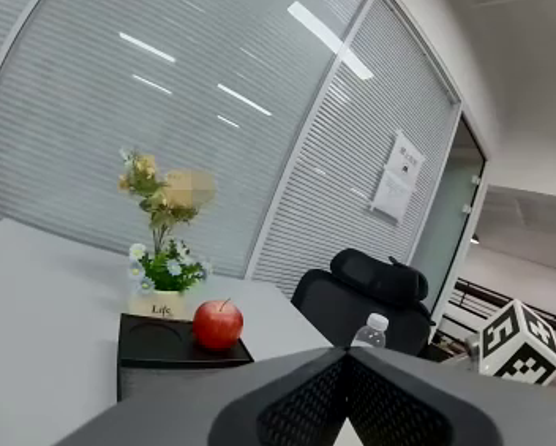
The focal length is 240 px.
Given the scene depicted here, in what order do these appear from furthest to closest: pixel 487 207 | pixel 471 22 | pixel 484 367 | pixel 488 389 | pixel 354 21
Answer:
1. pixel 487 207
2. pixel 471 22
3. pixel 354 21
4. pixel 484 367
5. pixel 488 389

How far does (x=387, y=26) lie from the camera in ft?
3.316

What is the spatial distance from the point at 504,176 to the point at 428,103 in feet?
4.620

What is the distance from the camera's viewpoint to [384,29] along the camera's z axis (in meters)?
1.009

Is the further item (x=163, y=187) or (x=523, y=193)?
(x=523, y=193)

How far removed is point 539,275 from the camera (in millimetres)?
2781

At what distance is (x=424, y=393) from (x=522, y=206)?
14.619ft

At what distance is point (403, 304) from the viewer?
739mm

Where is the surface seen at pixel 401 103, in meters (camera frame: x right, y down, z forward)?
(0.685, -0.712, 1.170)

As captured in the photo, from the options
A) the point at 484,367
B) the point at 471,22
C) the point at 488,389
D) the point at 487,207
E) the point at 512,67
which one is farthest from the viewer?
the point at 487,207

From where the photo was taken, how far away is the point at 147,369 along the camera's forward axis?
11.74 inches

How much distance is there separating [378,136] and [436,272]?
1667 millimetres

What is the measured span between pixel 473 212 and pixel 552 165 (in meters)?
1.007

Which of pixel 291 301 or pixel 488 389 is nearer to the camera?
pixel 488 389

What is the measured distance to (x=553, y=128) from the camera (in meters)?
1.347

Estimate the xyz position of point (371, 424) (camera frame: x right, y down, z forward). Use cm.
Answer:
(3.2, 8.1, 7.3)

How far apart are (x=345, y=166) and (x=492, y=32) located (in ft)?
7.461

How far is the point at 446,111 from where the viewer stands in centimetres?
137.3

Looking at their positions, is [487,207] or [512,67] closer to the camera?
[512,67]

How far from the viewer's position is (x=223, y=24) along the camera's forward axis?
2.462ft

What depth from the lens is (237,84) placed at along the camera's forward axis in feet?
2.728

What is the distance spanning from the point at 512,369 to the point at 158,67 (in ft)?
3.511

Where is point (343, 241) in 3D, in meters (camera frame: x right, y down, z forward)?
(0.336, 0.096, 1.204)
